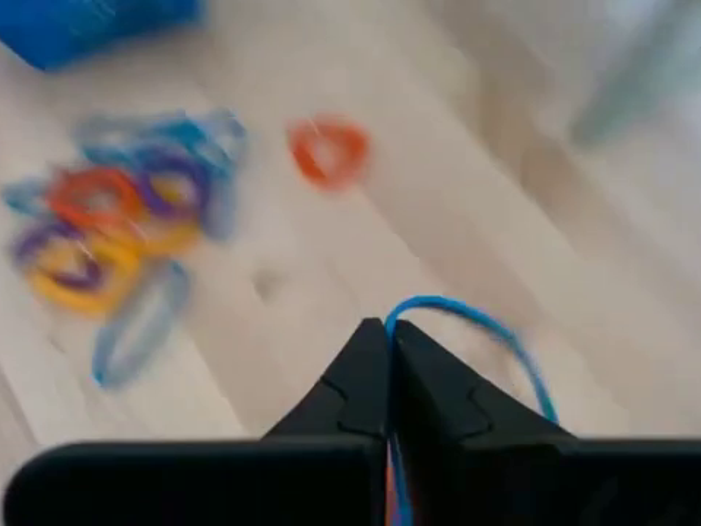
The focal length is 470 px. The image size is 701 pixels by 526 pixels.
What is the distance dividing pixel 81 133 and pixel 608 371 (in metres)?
0.375

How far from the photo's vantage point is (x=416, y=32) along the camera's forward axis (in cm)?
37.0

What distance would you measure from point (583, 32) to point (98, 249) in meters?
0.397

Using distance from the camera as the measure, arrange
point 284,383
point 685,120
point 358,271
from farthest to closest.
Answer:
1. point 685,120
2. point 358,271
3. point 284,383

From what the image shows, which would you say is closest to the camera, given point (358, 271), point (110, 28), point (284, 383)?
point (284, 383)

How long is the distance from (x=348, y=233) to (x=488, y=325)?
105 mm

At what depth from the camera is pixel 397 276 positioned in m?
0.299

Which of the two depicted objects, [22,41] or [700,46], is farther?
[700,46]

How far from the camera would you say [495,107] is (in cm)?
35.0

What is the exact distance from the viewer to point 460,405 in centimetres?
6.6

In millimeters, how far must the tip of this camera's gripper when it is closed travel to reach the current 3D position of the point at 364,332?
14

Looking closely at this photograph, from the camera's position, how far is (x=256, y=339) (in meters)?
0.278

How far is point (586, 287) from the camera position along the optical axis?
307 mm

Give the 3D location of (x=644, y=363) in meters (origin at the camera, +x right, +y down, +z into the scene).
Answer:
(0.183, 0.062, 0.294)

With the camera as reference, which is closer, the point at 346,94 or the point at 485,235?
the point at 485,235

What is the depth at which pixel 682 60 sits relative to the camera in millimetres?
379

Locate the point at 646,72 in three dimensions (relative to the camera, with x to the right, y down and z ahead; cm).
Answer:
(23.4, -15.1, 37.3)

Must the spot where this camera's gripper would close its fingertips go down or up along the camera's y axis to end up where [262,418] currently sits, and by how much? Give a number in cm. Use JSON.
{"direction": "down", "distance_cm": 6.9}

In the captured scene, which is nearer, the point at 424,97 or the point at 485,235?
the point at 485,235

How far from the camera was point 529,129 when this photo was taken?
13.63 inches

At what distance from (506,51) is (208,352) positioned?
313 millimetres

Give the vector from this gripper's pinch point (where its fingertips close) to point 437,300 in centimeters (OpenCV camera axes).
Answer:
(4.4, 0.5, 18.7)

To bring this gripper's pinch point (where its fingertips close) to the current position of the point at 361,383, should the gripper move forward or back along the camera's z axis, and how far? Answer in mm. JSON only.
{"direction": "back", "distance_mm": 36}

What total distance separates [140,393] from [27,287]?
0.317ft

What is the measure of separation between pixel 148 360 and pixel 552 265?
10.12 inches

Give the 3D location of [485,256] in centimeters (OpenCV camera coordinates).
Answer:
(8.8, -0.4, 30.9)

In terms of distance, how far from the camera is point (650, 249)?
321 mm
